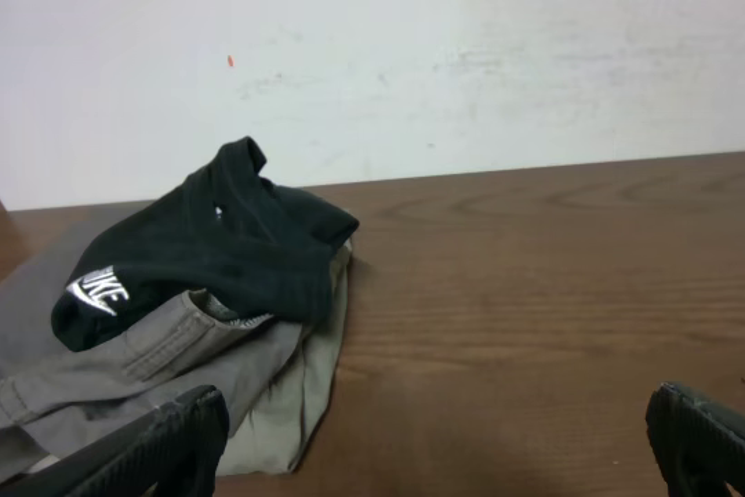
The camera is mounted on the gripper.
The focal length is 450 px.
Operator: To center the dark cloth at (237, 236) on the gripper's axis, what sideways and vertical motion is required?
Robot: left 5.3 in, then down 2.0 in
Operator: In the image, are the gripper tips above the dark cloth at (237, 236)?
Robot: no
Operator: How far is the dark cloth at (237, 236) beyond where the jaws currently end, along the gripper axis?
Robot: 7.9 in
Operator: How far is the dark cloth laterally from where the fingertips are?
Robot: left 5.3 in
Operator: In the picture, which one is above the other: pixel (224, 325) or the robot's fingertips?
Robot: pixel (224, 325)
